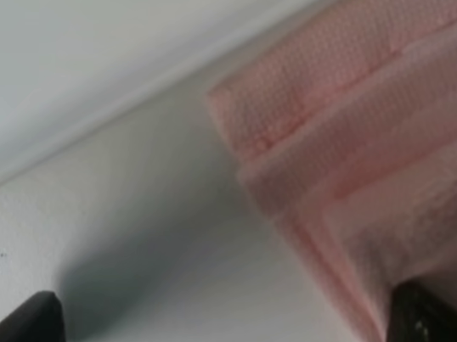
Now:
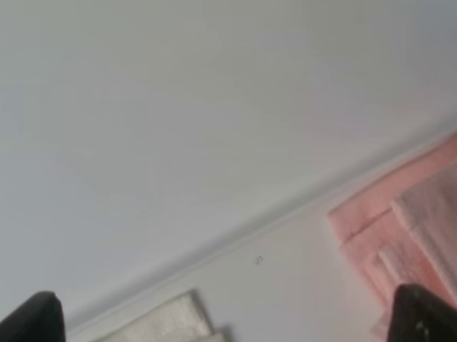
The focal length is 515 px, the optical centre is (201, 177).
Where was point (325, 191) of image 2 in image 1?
[156, 108]
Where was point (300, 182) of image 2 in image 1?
[98, 90]
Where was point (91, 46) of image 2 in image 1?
out of view
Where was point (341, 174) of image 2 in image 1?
[189, 67]
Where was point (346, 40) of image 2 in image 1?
out of view
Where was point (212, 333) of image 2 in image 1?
out of view
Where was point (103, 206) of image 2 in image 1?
out of view
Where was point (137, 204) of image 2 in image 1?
out of view
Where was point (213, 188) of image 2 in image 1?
out of view
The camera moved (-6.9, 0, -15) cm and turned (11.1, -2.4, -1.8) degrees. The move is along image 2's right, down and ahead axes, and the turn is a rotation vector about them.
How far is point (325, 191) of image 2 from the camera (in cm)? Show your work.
Same point in image 1: (156, 108)
Lens distortion: small
Corrected for the turn = (156, 108) rotated by (-11.1, 2.4, 1.8) degrees = (179, 207)
Shift in x = 179 - 325 = -146 px
Pixels from centre = 179 - 201 = -22 px
Depth = (focal length * move right - pixels from centre * move ahead) / shift = (515 * (-6.9) - (-22) * (-15)) / (-146) = (-3553.5 - 330) / (-146) = -3883.5 / (-146) = 26.6 cm
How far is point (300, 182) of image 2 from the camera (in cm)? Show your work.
Same point in image 1: (98, 90)
Lens distortion: small
Corrected for the turn = (98, 90) rotated by (-11.1, 2.4, 1.8) degrees = (123, 188)
Shift in x = 123 - 300 = -177 px
Pixels from centre = 123 - 201 = -78 px
Depth = (focal length * move right - pixels from centre * move ahead) / shift = (515 * (-6.9) - (-78) * (-15)) / (-177) = (-3553.5 - 1170) / (-177) = -4723.5 / (-177) = 26.7 cm
